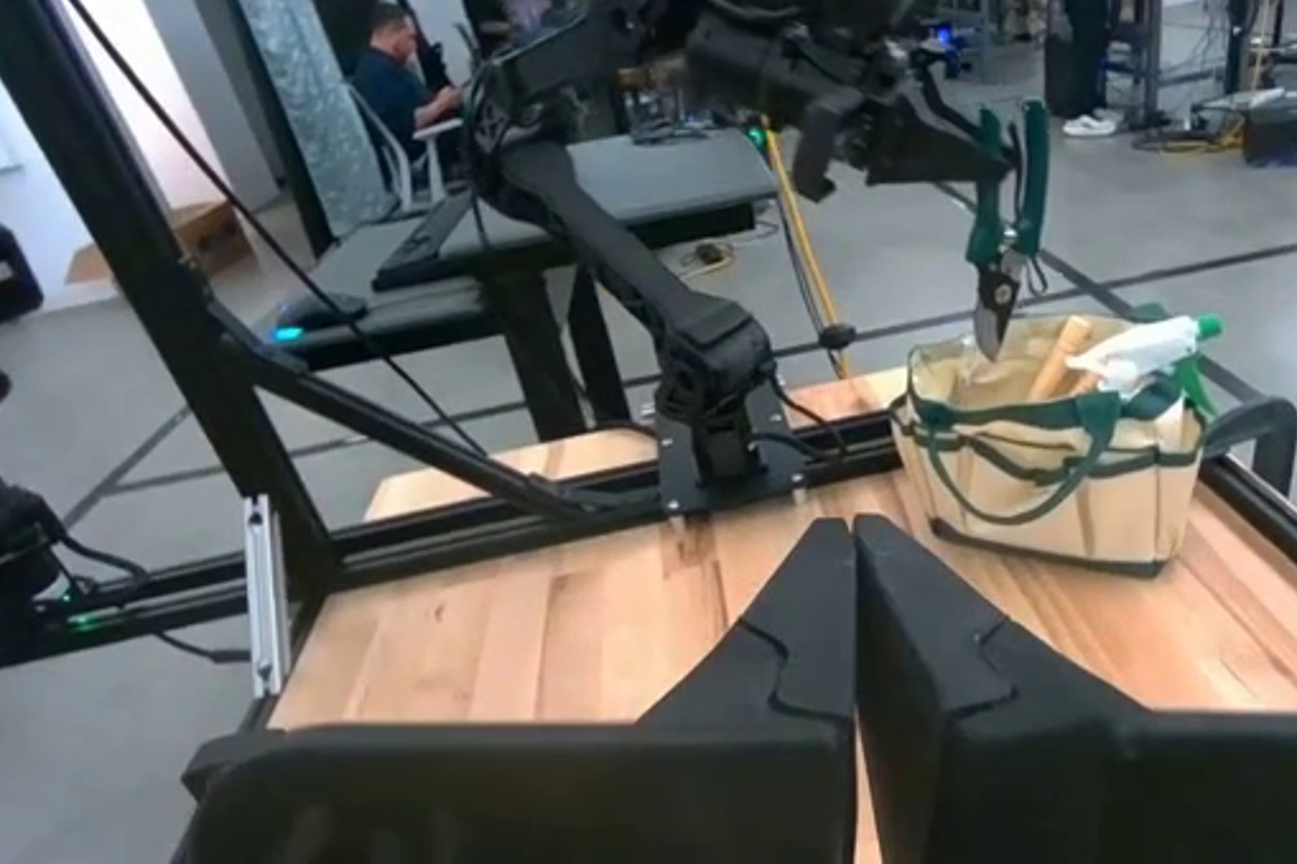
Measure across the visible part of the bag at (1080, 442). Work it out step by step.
Actual span ≈ 20.9 cm
Edge pixels: (890, 405), (1198, 465)
Apparent span = √((1198 - 890)² + (465 - 405)²) = 314 px
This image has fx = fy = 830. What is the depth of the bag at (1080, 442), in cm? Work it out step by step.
Depth = focal length · actual span / apparent span = 830 · 20.9 / 314 = 55.2 cm
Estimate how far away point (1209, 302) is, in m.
2.812
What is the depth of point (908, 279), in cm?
343.2
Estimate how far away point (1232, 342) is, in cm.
255.2
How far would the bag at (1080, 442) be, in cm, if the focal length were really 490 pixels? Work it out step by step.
Depth = focal length · actual span / apparent span = 490 · 20.9 / 314 = 32.6 cm
